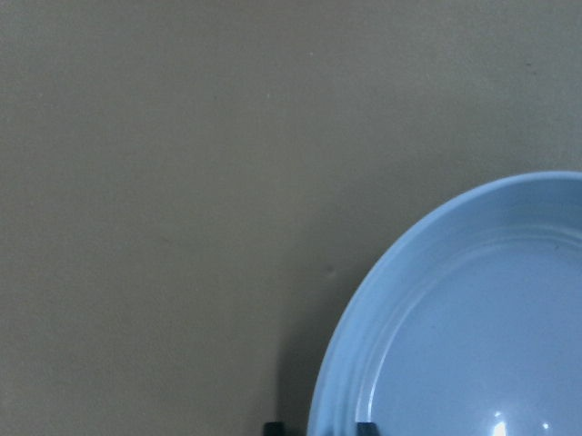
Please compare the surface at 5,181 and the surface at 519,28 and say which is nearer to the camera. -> surface at 5,181
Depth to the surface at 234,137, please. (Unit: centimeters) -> 17
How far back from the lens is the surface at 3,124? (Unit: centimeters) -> 15
